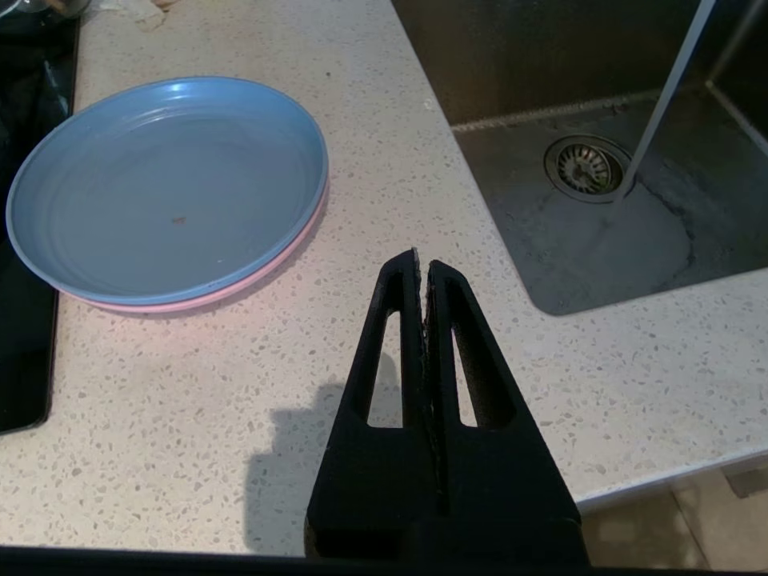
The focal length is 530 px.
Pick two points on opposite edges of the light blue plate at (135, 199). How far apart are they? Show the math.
Actual size ~ 18.9 cm
Edges: (9, 231), (325, 152)
Size in pixels = sqrt((325 - 9)**2 + (231 - 152)**2) = 326 px
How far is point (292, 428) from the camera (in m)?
0.275
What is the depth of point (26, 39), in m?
0.437
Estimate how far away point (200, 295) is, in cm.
28.2
